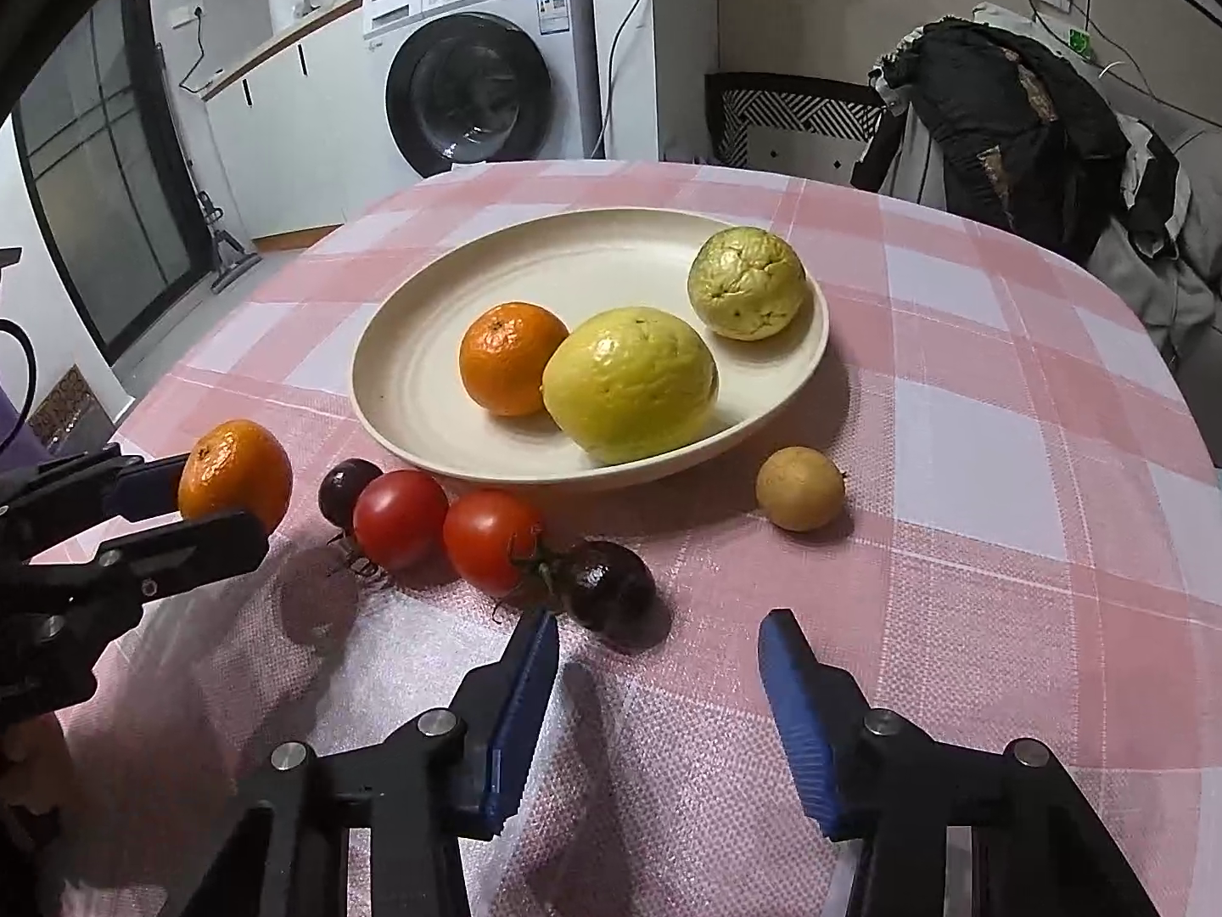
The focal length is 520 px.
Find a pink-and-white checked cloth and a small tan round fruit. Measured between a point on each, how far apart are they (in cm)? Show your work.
Pink-and-white checked cloth: at (1039, 570), depth ~ 14.2 cm
Small tan round fruit: at (798, 489), depth ~ 14.2 cm
Gap in the image plane ~ 9.5 cm
Depth gap = 14.2 - 14.2 = 0.0 cm
Total distance = sqrt(gap in the image plane**2 + depth gap**2) = sqrt(9.5**2 + 0.0**2) = 9.5 cm
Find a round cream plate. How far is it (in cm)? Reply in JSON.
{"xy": [577, 263], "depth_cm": 25.8}
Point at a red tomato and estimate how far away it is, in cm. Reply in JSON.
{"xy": [402, 509], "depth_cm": 13.8}
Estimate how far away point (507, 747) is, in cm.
7.6
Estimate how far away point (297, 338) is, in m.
0.255
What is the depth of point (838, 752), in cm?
7.2
